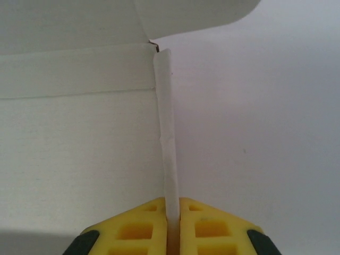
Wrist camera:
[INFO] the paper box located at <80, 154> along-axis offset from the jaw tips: 2.5 cm
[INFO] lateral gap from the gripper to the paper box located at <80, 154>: Left 5.0 cm
